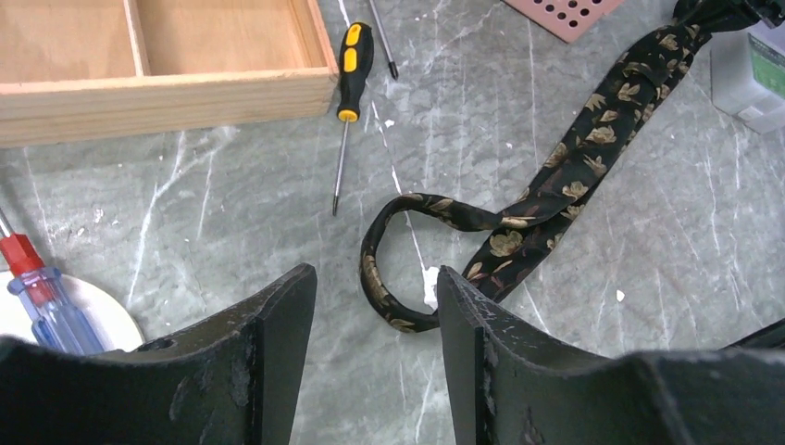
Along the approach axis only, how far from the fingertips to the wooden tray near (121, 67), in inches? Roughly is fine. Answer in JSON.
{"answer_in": 6}
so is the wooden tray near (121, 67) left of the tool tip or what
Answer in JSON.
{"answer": true}
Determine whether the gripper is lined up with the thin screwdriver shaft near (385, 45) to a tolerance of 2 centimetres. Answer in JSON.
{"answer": false}
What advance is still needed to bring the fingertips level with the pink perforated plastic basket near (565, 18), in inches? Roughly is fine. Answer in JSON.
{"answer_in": 13}
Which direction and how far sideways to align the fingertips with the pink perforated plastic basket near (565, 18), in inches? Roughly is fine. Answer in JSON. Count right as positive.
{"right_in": 7}
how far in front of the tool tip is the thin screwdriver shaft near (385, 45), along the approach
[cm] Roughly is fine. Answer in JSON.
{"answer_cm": 25}
